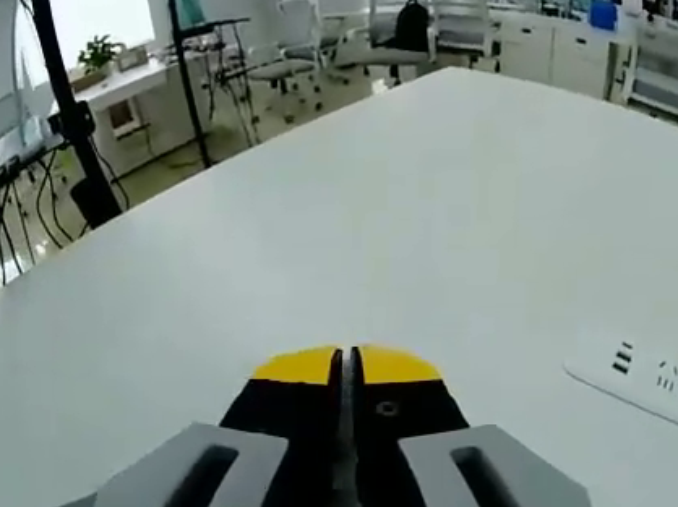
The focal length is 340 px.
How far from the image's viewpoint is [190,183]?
412 mm

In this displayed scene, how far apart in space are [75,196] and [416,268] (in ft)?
6.819

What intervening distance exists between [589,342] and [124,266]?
0.404 metres

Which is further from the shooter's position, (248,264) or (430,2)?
(430,2)

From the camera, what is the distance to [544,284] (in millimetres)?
229

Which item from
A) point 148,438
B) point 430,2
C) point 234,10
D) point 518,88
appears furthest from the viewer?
point 234,10

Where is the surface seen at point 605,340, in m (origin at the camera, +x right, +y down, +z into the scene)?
(0.183, 0.070, 0.181)

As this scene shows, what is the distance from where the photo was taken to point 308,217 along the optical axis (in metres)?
0.329

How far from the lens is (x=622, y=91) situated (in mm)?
1462

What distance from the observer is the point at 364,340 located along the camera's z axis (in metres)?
0.222

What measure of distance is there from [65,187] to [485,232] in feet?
10.923

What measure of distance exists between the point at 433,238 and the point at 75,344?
12.86 inches

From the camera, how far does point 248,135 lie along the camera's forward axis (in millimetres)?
2382

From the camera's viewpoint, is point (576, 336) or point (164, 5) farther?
point (164, 5)

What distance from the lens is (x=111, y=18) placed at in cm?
247.4

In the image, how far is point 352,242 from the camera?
295mm

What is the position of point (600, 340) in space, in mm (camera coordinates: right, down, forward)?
(179, 70, 182)

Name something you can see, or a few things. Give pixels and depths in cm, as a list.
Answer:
- bare table [448,188]: 33.8 cm
